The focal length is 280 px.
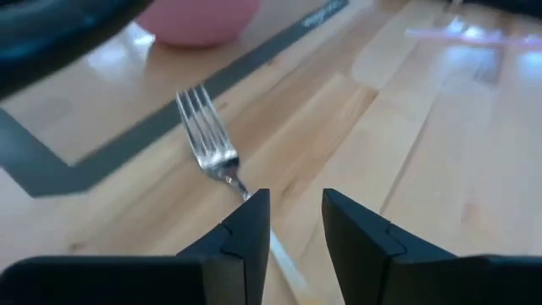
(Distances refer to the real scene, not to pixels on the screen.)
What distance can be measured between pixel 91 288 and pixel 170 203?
14.0 cm

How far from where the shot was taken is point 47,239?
14.9cm

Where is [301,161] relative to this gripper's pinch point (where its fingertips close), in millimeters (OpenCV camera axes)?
(10, -14, 90)

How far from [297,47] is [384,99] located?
0.12 metres

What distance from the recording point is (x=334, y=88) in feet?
0.86

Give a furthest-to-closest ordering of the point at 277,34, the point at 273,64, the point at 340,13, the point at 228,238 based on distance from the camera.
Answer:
the point at 340,13 → the point at 277,34 → the point at 273,64 → the point at 228,238

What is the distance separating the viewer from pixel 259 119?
225mm

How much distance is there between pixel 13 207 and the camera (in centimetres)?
16.0

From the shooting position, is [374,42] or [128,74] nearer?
[128,74]

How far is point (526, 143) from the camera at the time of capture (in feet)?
0.76

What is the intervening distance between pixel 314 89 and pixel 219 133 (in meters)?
0.10

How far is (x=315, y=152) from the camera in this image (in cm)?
20.7

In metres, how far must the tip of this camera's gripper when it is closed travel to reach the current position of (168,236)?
0.09

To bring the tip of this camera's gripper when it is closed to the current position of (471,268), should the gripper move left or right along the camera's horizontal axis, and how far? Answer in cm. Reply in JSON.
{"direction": "right", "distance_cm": 1.7}

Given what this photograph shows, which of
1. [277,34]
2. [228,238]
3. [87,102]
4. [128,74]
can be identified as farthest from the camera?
[277,34]

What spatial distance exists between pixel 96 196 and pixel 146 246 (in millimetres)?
50

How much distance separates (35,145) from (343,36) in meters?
0.32

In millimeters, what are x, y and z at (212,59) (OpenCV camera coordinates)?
(-61, -97, 278)

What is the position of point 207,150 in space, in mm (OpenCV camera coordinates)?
(-48, -3, 199)

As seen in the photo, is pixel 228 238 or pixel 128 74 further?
pixel 128 74

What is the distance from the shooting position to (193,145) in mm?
201

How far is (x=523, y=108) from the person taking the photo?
265 mm

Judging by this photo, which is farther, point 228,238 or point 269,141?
point 269,141

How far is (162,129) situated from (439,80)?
0.28 metres

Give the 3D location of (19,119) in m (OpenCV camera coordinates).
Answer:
(-0.191, -0.026, 0.205)

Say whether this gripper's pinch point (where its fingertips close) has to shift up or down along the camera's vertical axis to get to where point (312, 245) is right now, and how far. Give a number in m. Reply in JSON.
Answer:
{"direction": "down", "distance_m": 0.034}

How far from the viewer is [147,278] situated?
1.40 inches
